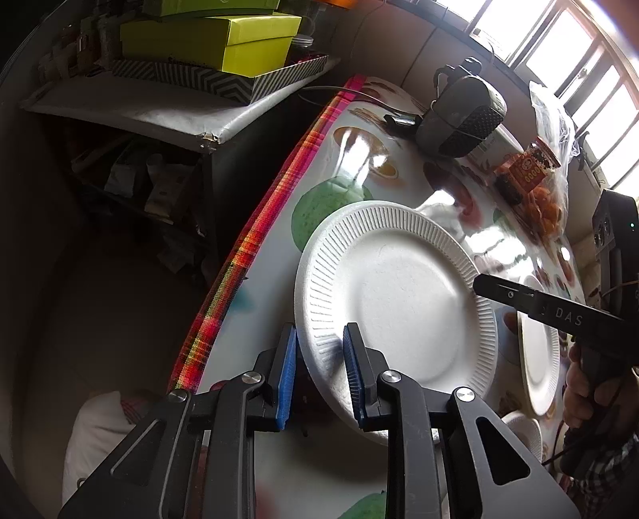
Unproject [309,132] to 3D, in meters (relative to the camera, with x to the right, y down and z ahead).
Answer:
(-0.009, -0.136, 0.220)

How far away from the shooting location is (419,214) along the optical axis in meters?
0.18

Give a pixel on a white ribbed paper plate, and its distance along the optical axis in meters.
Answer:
[395,296], 0.161 meters

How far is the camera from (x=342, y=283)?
0.15 metres

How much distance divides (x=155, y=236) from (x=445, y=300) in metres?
0.87

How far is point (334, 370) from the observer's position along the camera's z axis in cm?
11.5

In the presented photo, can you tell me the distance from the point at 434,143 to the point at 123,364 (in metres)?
0.90

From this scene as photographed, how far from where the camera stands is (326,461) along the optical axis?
10.7 centimetres

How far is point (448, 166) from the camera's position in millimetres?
285

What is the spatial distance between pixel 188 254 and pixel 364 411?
2.313 ft

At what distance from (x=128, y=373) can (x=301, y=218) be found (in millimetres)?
746

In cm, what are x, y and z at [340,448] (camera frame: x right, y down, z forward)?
(1.3, 10.3, 11.2)

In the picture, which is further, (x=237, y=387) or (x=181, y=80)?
(x=181, y=80)

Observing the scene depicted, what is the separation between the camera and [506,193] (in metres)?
0.32

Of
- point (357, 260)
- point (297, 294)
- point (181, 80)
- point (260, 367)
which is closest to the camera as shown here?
point (260, 367)

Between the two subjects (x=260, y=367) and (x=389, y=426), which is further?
(x=260, y=367)

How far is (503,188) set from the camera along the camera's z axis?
325 mm

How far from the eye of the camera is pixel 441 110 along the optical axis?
0.21 m
